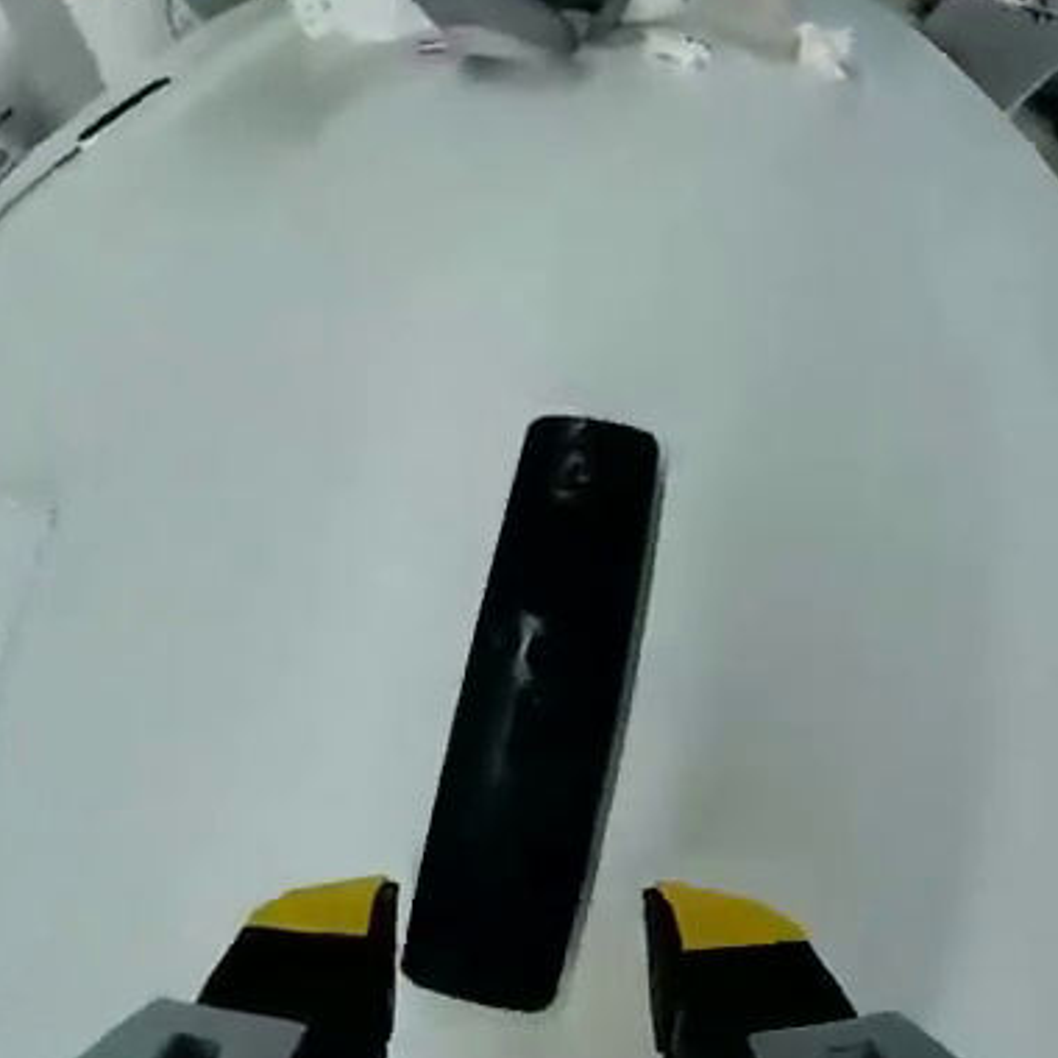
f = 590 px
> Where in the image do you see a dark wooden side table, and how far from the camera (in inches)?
not in this picture
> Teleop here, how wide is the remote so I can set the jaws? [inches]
around 1.6 inches
